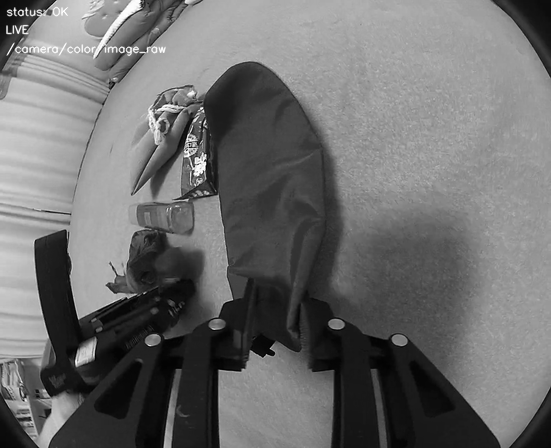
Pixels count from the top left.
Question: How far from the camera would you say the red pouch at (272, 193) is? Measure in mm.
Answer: about 143 mm

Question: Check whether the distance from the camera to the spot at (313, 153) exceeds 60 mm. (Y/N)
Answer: Y

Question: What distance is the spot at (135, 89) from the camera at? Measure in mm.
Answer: about 456 mm

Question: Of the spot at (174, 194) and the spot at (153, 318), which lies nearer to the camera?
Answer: the spot at (153, 318)

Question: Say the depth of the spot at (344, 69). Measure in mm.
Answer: about 131 mm

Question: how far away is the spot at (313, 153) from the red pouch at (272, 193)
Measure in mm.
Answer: about 39 mm

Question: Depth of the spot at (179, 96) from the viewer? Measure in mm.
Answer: about 185 mm

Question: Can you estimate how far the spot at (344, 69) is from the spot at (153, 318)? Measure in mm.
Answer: about 245 mm

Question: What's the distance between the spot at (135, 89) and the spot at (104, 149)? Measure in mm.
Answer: about 225 mm

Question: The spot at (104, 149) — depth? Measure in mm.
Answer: about 503 mm

